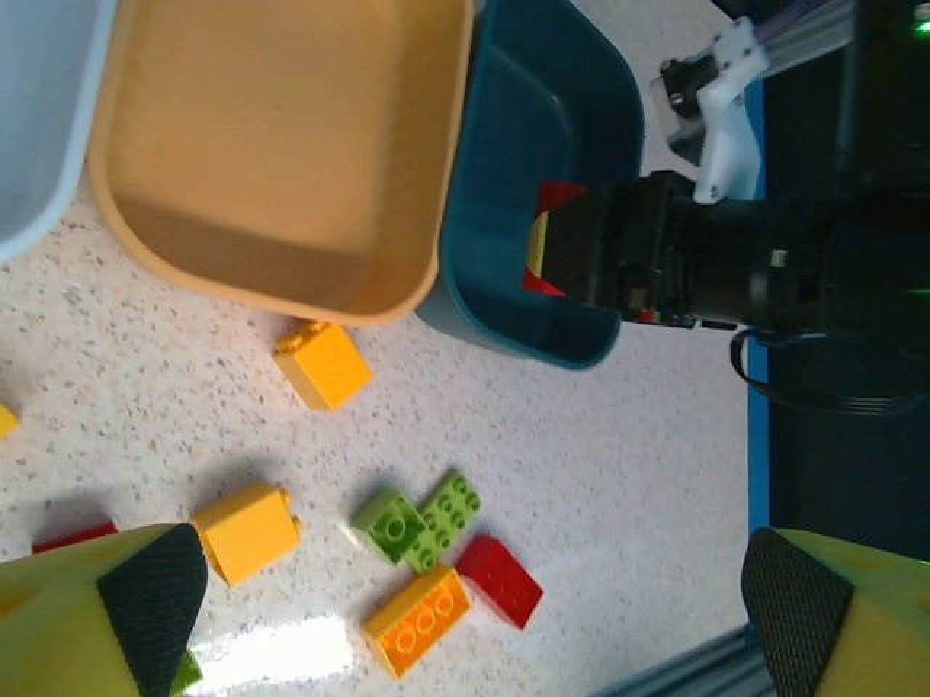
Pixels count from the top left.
If the camera were level and pointing due north, would the white container @ column 53, row 39 be toward the east or west?
A. east B. west
B
When the shallow orange plastic tub @ column 269, row 156 is dragged toward the photo's centre, which side of it leads, right or left?
A. right B. left
A
